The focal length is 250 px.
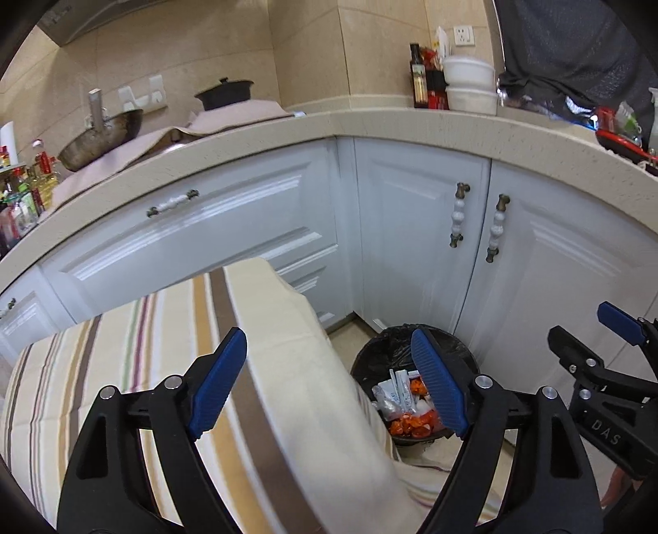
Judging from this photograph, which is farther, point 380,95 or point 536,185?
point 380,95

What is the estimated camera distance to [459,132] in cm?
30.0

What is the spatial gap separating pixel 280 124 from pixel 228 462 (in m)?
0.567

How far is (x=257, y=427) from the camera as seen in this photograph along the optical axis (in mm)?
188

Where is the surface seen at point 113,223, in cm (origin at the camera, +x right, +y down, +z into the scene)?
(-43.7, -8.4, 36.7)

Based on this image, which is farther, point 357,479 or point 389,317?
point 389,317

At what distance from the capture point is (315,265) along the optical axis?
73.5 centimetres

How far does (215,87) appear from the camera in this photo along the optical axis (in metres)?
0.552

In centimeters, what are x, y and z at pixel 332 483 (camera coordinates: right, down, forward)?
(0.1, 16.8, 14.2)

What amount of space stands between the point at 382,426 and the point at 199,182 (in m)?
0.542

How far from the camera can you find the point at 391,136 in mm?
420

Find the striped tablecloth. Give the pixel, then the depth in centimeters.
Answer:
(136, 349), 26.9 centimeters

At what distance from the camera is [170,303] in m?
0.349

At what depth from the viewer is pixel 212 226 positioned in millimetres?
512

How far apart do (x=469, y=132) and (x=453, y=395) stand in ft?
1.172

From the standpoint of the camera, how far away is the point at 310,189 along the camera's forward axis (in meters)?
0.616

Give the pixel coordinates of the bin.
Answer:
(415, 394)

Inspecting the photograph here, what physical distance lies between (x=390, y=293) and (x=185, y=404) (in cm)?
66.2

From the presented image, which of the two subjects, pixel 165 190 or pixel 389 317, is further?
pixel 389 317
